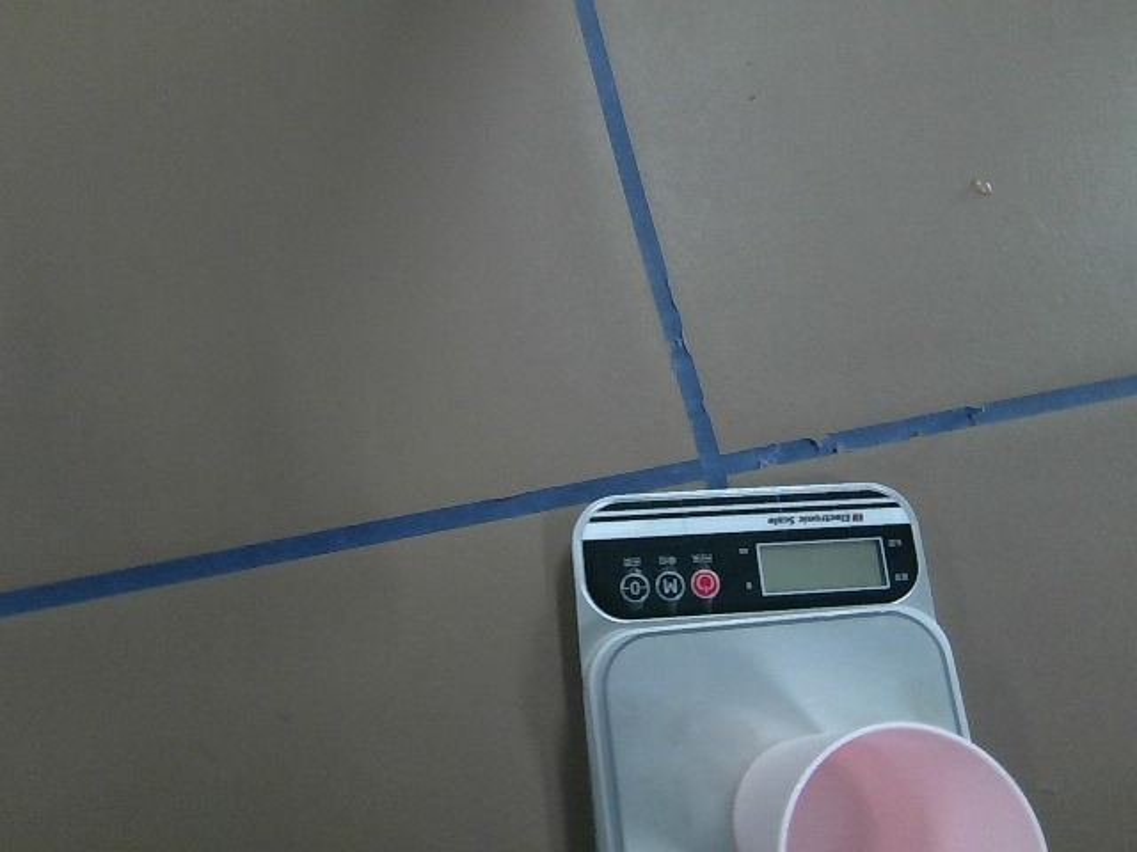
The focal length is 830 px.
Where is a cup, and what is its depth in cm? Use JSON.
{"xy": [830, 785], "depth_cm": 31.2}
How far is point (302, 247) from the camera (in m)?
0.388
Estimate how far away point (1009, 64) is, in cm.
44.8
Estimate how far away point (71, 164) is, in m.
0.389
